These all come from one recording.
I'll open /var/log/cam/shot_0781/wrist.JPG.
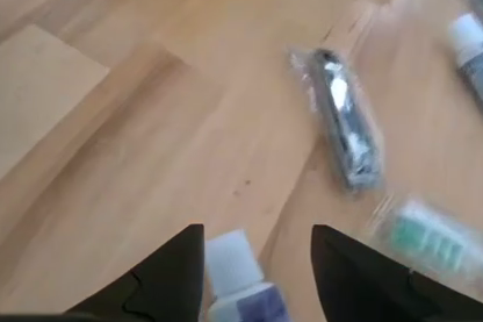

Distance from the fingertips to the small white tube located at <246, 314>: 2.5 centimetres.
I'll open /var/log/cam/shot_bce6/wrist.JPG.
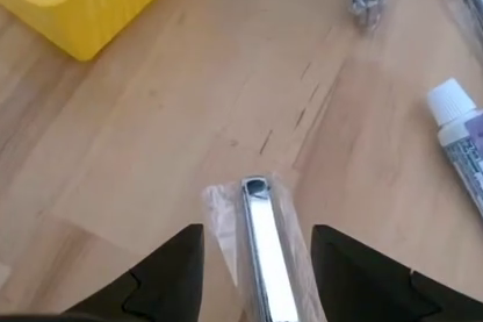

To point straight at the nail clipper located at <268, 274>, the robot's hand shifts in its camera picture down.
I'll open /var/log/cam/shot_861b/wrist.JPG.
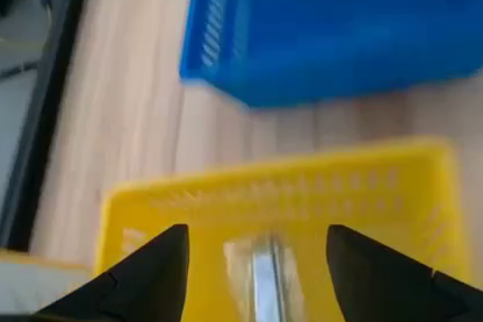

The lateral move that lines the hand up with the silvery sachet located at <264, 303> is 0.8 centimetres right.
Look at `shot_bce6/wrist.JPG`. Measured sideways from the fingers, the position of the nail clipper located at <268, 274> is 0.7 centimetres right.
